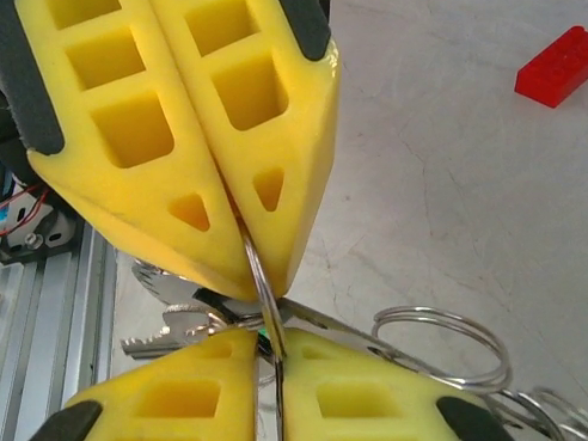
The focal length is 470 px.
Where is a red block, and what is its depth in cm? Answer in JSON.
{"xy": [580, 53], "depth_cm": 33.1}
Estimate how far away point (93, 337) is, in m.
0.32
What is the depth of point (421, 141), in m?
0.34
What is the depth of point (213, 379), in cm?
7.0
